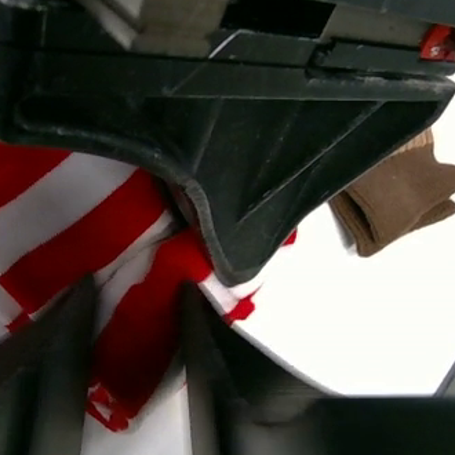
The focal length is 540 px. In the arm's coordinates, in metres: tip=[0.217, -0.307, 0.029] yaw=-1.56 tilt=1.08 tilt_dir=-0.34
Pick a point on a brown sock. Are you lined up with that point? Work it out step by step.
Brown sock: at (401, 197)
Spot straight below the gripper: (137, 289)
Gap right in the picture ≈ 0.124 m
Gap up in the picture ≈ 0.037 m
Picture right, in the arm's axes = (cos(yaw), sin(yaw)) = (cos(-1.56), sin(-1.56)) = (0.011, -1.000)
Picture up, in the arm's axes = (-sin(yaw), cos(yaw)) = (1.000, 0.011)
Move = gap right × picture right + gap up × picture up = 0.124 × (0.011, -1.000) + 0.037 × (1.000, 0.011) = (0.038, -0.124) m
New position = tip + move = (0.217, -0.307) + (0.038, -0.124) = (0.255, -0.431) m
Distance to move = √(0.038² + (-0.124)²) = 0.130 m
Lined up (within 0.02 m)? 0.130 ≥ 0.02, so no
